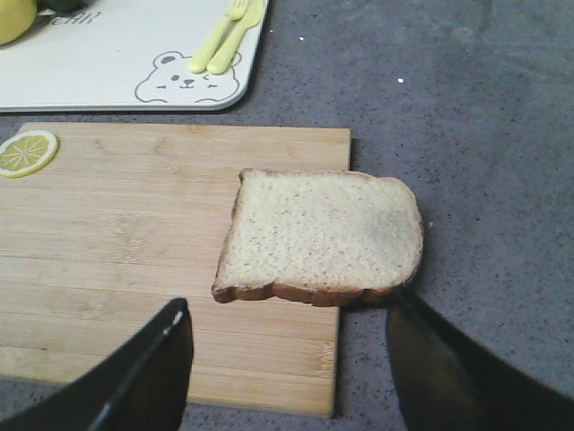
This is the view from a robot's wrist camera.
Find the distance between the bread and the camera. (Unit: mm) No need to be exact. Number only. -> 309
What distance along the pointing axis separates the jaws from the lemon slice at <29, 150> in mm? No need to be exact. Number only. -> 302
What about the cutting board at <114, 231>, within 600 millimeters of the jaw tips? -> yep
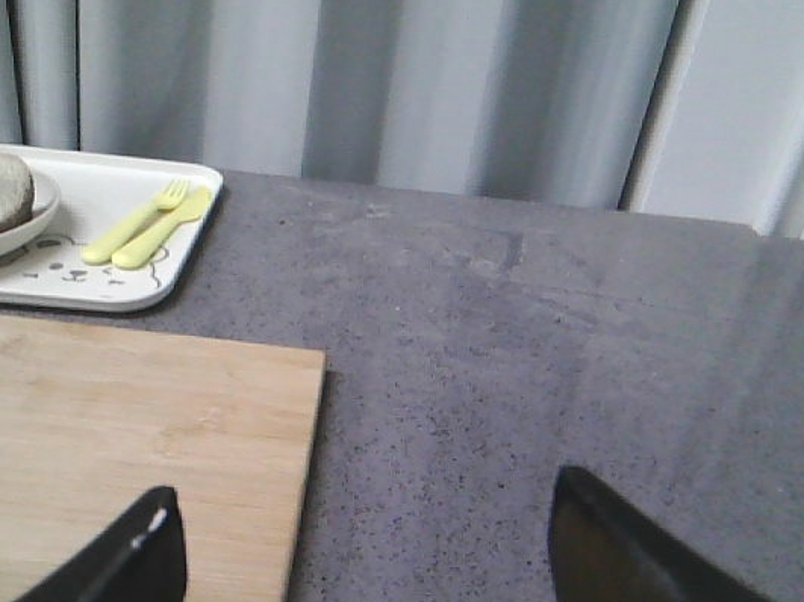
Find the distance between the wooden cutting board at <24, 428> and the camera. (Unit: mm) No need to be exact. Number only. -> 361
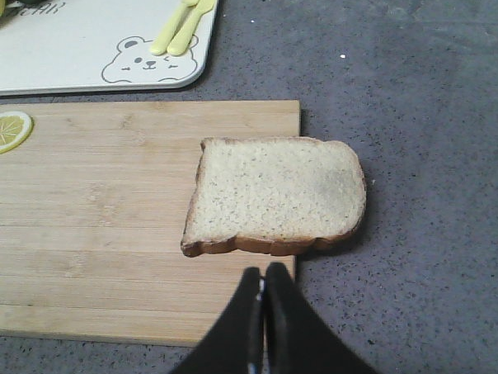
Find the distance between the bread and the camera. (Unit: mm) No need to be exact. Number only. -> 320
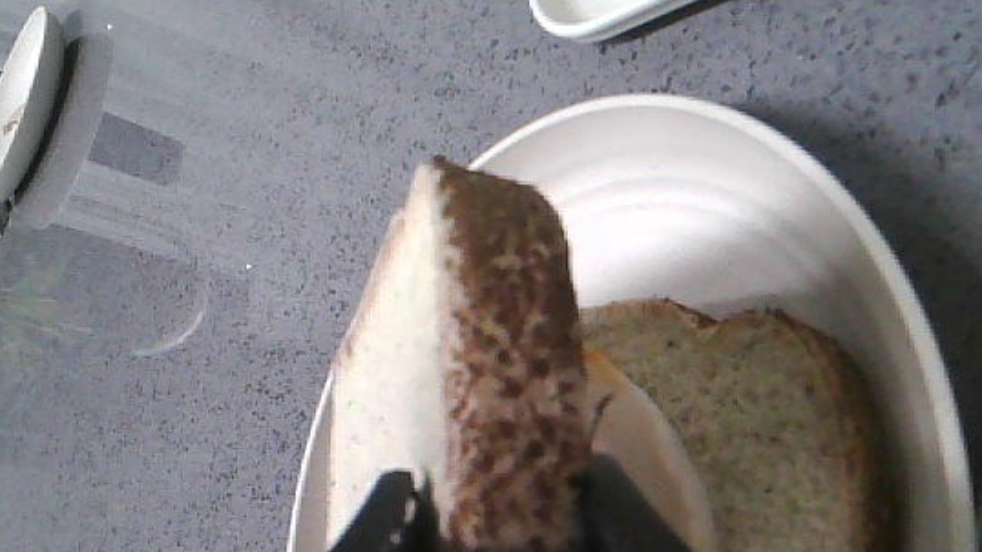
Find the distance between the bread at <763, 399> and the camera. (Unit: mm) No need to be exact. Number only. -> 158
